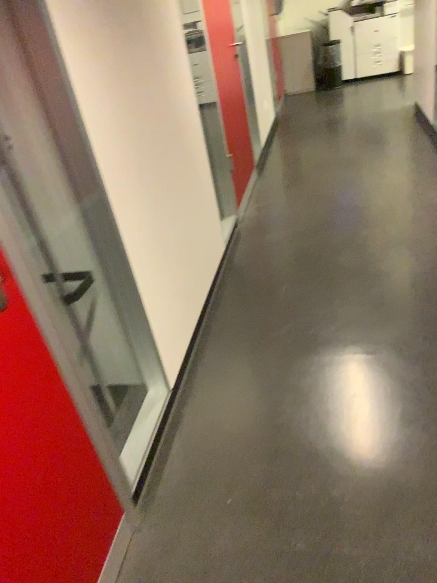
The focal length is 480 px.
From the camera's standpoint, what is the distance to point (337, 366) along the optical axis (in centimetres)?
200

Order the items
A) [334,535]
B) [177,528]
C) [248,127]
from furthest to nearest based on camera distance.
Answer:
[248,127] → [177,528] → [334,535]

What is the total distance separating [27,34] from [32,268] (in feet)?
2.05

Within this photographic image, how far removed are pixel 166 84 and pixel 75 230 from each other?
0.99 m

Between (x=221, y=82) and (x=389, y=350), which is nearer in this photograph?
(x=389, y=350)

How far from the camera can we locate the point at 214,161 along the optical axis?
312cm

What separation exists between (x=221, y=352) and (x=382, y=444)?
83 cm

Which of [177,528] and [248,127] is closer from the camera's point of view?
[177,528]

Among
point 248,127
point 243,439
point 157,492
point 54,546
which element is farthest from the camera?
point 248,127

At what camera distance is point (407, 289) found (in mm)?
2365

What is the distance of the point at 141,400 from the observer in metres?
1.86

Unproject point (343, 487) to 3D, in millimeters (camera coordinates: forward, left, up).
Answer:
(1524, -398, -637)

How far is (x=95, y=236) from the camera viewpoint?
5.11 ft

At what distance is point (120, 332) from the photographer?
5.83ft

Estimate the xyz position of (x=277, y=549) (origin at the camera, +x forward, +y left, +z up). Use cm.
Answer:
(139, -17, -76)

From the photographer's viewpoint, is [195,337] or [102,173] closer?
[102,173]

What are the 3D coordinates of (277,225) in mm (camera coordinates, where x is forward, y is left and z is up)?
(3303, -412, 408)

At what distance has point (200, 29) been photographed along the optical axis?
3082mm

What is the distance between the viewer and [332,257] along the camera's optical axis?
109 inches

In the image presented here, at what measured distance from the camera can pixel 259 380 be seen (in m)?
2.02

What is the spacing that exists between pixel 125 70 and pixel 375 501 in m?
1.67

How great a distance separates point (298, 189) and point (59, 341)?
9.69 ft

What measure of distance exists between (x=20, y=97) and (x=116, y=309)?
73 cm
